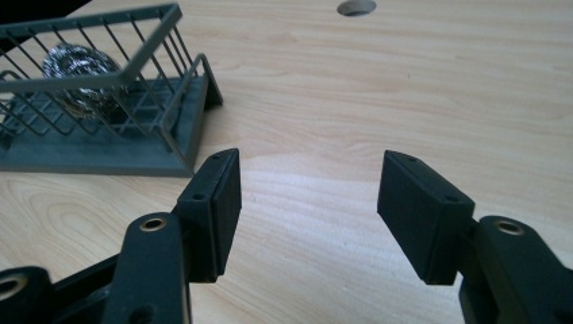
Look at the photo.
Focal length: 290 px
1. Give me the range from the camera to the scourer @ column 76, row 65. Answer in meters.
approximately 0.210m
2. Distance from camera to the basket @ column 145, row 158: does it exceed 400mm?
no
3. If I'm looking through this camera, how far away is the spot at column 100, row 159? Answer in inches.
approximately 10.2in
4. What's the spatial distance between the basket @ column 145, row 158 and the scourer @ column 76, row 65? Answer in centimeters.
approximately 8.3cm
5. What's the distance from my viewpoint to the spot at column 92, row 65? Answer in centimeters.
approximately 21.3cm
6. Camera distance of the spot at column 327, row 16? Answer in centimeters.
approximately 37.4cm
